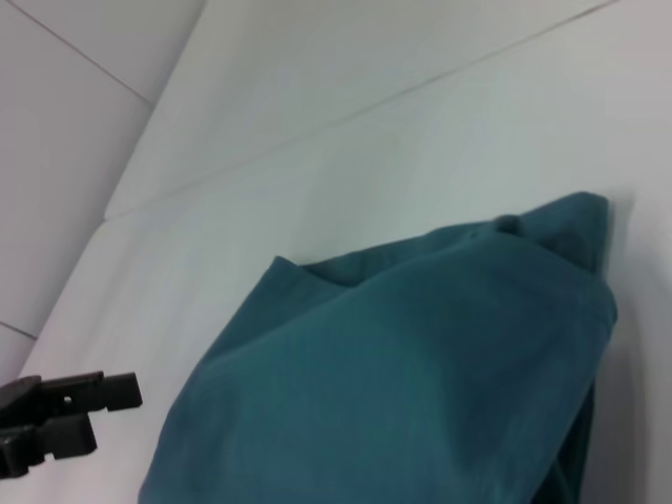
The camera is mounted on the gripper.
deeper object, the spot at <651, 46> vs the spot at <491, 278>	the spot at <651, 46>
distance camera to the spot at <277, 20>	76 cm
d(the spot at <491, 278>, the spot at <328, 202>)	23 cm
